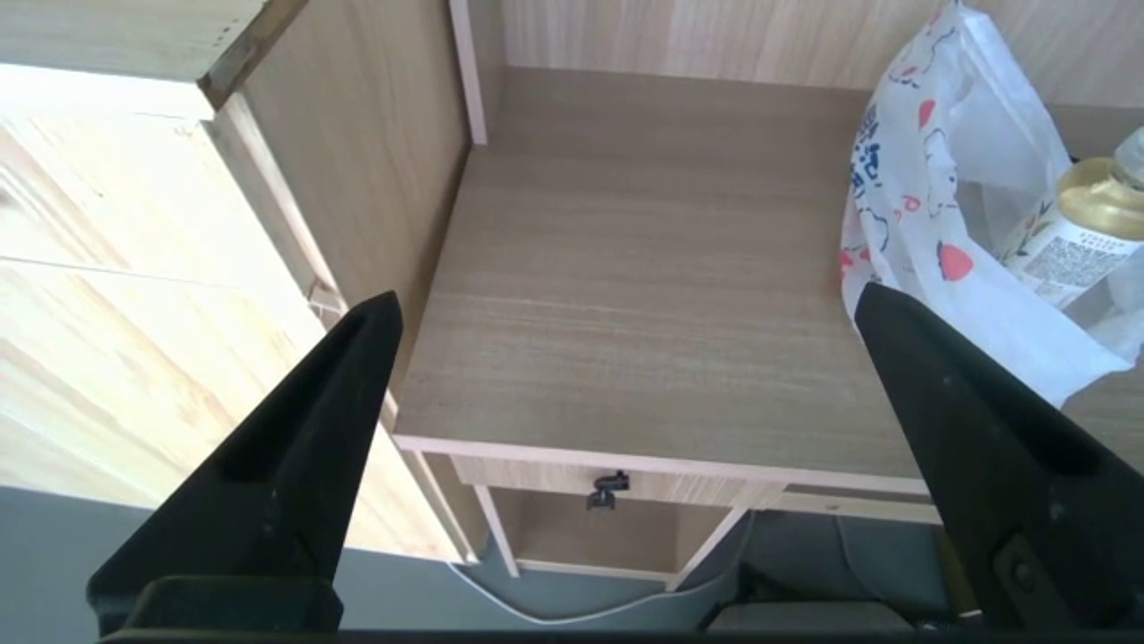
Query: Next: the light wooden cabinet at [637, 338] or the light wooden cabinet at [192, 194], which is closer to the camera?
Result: the light wooden cabinet at [192, 194]
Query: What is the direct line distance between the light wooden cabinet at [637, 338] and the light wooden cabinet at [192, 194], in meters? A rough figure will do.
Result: Best guess: 0.31 metres.
